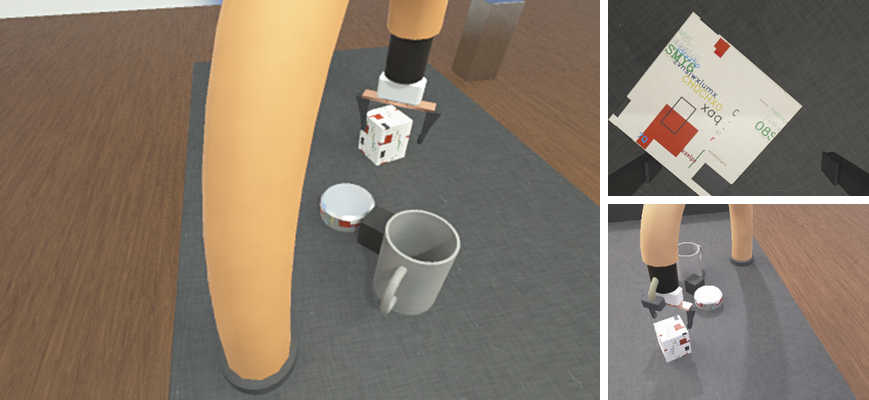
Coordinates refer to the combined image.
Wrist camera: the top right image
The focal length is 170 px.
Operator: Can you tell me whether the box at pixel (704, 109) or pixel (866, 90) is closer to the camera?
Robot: the box at pixel (704, 109)
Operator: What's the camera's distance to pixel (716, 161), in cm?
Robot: roughly 7.9 centimetres
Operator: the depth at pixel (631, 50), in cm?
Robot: roughly 15.9 centimetres
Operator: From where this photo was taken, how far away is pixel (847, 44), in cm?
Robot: roughly 15.2 centimetres
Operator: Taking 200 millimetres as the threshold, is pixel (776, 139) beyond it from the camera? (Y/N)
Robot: N
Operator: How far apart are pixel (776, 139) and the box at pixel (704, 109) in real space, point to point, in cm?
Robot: roughly 10.5 centimetres
